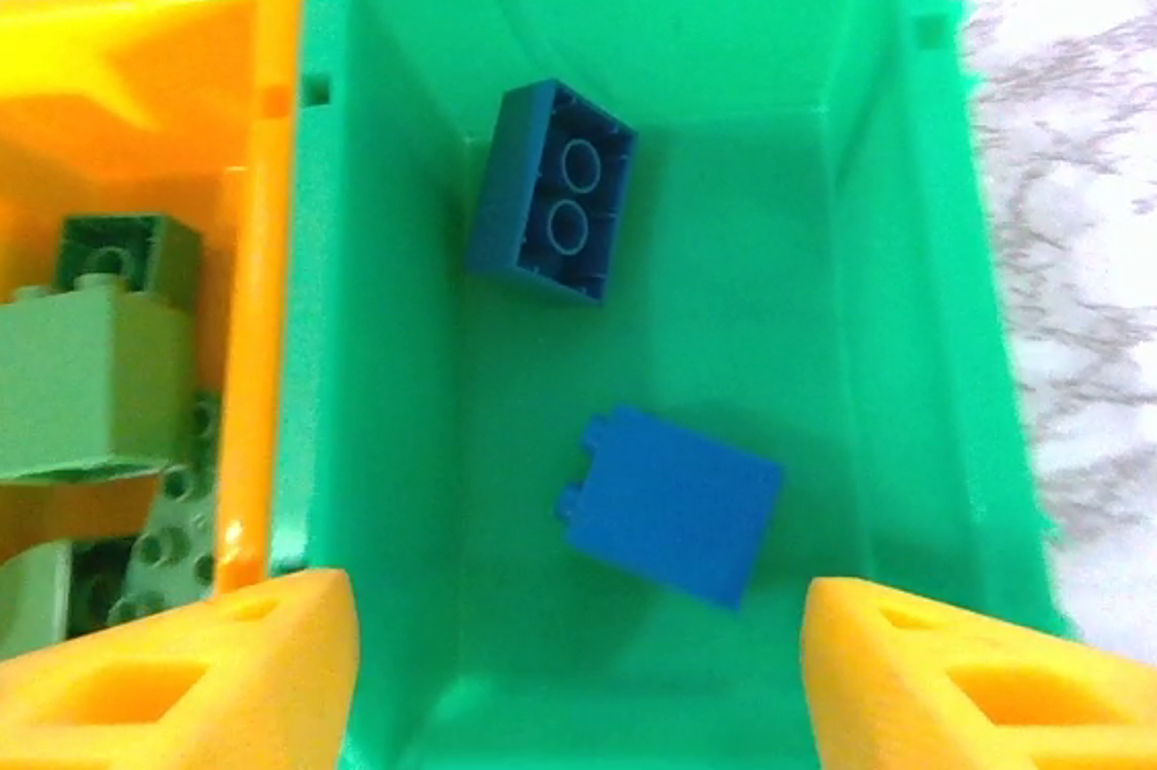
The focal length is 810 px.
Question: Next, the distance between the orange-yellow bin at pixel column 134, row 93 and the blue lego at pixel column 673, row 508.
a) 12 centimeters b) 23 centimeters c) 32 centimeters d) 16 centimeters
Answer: d

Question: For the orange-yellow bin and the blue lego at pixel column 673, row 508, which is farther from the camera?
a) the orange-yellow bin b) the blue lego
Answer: a

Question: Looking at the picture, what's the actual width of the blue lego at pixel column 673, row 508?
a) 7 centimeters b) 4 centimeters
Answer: b

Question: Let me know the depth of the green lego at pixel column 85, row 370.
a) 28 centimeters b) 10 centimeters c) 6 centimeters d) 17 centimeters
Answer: d

